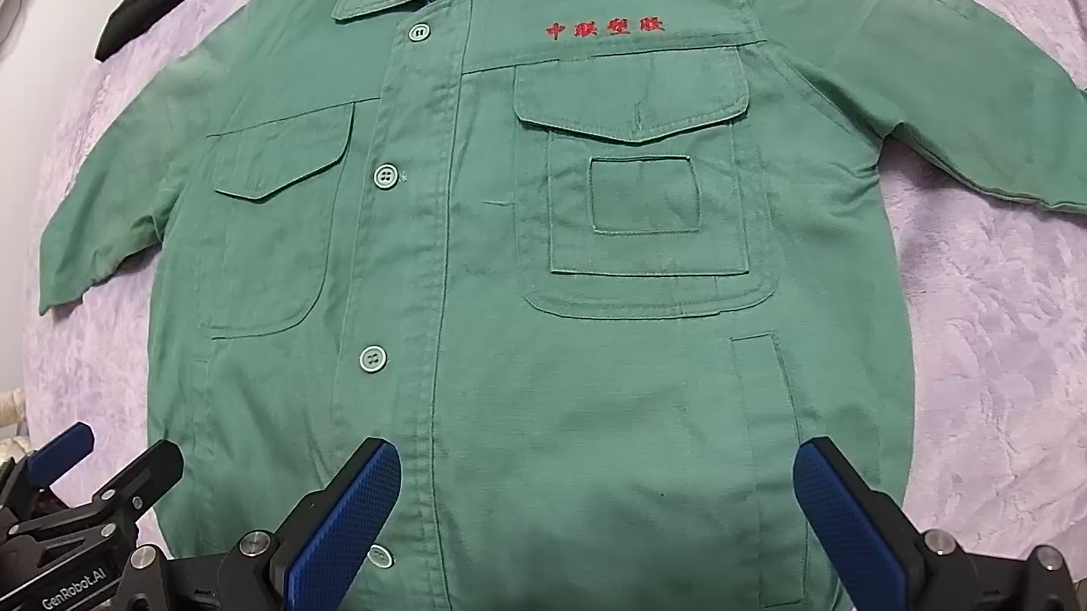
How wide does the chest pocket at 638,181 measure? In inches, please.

5.0

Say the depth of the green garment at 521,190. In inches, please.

9.0

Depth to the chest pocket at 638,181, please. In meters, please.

0.223

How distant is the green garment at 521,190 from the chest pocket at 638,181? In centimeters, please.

6.0

